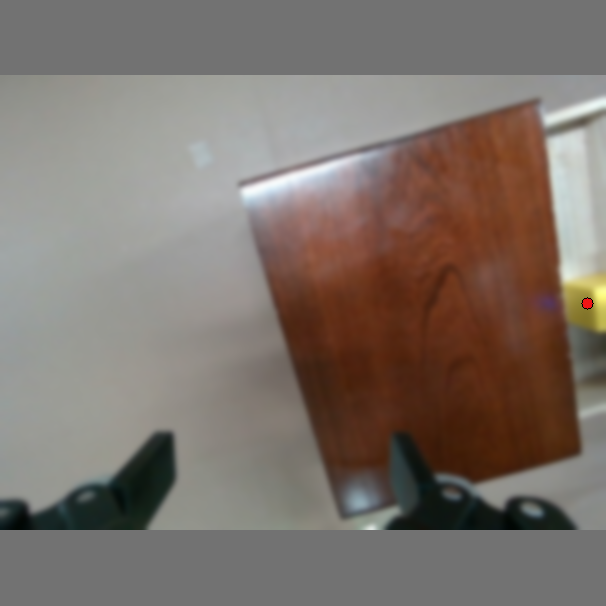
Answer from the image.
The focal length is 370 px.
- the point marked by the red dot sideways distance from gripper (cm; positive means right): +31.4
